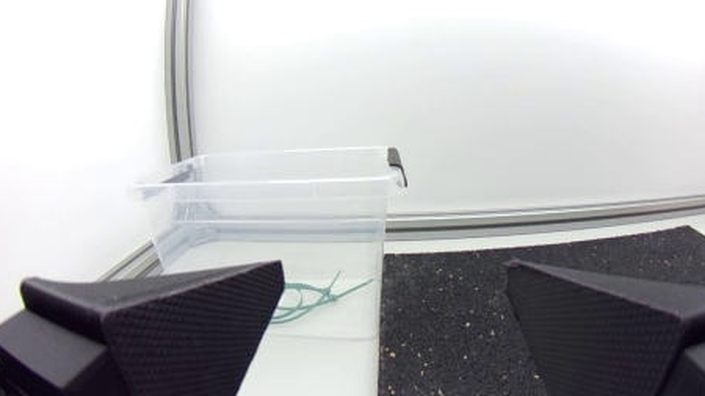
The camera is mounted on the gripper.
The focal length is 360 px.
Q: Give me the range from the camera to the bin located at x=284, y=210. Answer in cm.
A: 30.9
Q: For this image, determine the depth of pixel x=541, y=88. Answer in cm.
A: 54.7
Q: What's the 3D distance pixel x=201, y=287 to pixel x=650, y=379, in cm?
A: 9.6
